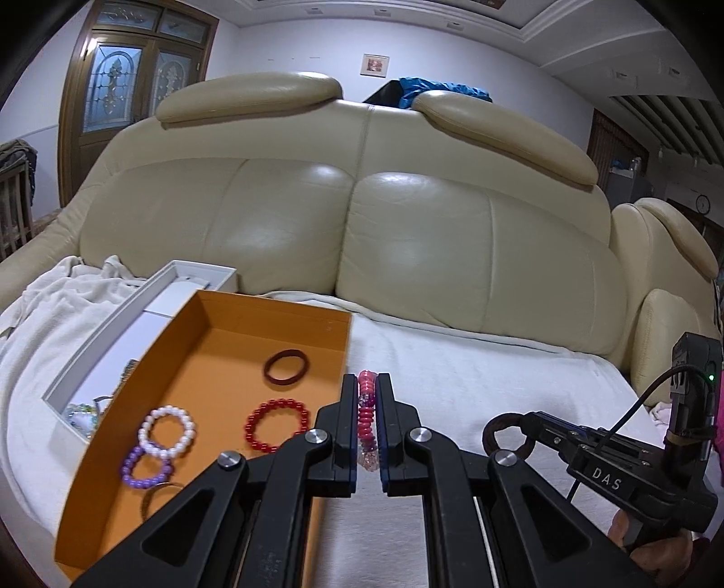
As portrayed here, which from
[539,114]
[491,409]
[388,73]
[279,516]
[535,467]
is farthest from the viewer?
[388,73]

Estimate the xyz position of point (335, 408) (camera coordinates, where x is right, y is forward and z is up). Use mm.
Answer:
(-10, 96, -35)

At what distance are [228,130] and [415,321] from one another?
0.607 meters

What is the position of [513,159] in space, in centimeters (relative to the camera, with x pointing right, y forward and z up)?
(35.0, 50.5, 34.9)

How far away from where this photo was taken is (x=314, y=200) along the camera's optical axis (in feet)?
1.525

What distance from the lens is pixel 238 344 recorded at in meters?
0.319

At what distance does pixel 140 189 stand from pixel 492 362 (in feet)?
2.603

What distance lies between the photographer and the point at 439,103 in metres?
0.471

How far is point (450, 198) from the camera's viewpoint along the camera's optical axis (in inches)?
17.50

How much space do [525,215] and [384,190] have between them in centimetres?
27.4

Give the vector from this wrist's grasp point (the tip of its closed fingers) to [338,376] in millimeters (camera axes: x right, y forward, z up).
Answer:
(-26, 174, -39)

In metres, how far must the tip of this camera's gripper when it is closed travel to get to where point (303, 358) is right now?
0.195

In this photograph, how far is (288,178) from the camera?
18.58 inches

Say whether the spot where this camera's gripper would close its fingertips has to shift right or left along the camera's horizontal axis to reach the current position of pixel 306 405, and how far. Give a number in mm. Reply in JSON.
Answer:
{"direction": "left", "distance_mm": 57}

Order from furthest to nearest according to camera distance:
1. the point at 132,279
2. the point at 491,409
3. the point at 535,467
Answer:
the point at 132,279, the point at 491,409, the point at 535,467

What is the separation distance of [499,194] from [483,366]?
0.339 meters

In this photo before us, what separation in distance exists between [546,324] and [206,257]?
0.616m

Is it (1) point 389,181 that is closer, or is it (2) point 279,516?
(2) point 279,516

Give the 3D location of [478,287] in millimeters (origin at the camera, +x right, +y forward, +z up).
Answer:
(187, 418, 37)

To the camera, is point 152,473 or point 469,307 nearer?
point 152,473

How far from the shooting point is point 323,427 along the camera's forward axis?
0.086 metres

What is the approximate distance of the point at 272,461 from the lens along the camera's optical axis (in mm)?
68

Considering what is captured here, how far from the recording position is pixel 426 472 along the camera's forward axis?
6.8cm

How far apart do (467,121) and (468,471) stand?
639 millimetres

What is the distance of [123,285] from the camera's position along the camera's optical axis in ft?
1.217

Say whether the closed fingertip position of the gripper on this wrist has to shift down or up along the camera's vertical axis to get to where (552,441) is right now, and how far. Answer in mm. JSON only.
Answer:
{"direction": "down", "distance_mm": 59}

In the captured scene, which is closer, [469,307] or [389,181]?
[469,307]
